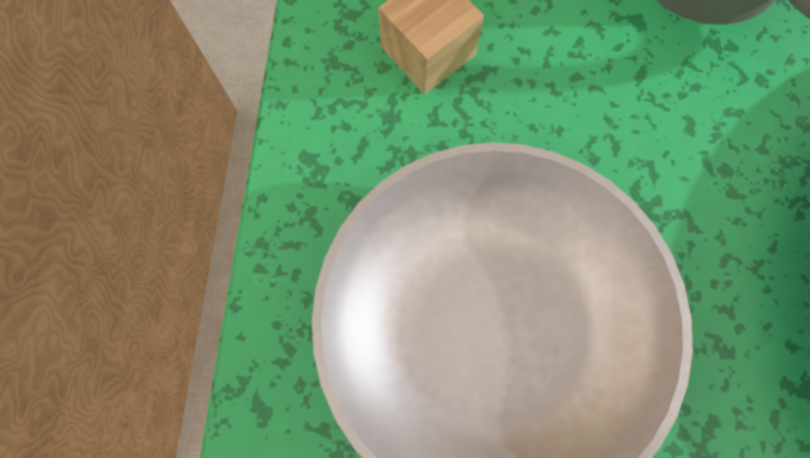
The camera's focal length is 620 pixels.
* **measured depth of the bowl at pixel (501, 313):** 8.7 inches
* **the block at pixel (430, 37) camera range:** 8.8 inches
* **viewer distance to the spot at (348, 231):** 8.2 inches
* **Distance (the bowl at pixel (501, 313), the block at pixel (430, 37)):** 4.1 inches
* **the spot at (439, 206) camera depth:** 8.9 inches
